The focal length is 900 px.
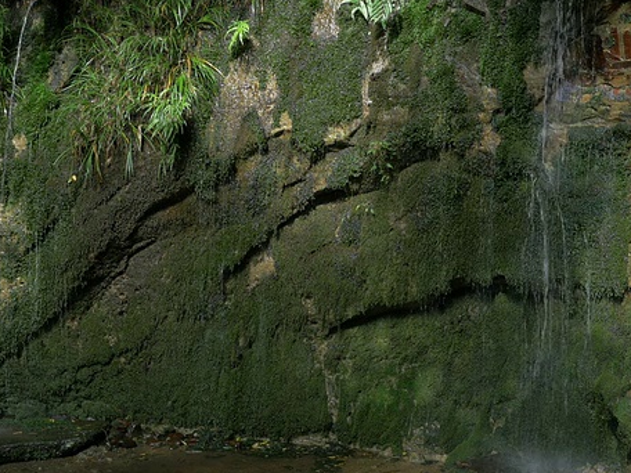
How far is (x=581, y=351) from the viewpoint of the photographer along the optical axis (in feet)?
18.4

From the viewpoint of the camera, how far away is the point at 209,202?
632 cm

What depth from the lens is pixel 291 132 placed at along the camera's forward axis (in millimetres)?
6143

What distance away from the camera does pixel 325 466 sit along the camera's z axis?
574 cm

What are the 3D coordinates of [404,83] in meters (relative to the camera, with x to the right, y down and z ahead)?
(0.58, -1.00, 5.88)

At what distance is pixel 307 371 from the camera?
6.22 metres

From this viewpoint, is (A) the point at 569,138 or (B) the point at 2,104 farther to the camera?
(B) the point at 2,104

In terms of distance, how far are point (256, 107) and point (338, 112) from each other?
2.01 feet

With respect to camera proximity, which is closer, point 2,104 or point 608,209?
point 608,209

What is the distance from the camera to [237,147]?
20.5 ft

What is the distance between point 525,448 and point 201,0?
384 cm

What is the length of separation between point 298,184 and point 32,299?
2.16 m

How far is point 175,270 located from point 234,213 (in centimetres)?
59

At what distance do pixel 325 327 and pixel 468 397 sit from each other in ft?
3.50

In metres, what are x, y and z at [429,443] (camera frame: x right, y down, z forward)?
(0.75, 1.36, 5.91)

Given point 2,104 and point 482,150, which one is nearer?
point 482,150

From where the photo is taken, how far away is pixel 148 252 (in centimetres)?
644

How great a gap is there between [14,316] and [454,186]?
131 inches

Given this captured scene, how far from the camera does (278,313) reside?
6.26 metres

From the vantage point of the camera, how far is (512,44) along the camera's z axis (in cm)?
577

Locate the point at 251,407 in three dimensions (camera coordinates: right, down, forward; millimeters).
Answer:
(-451, 1198, 6307)
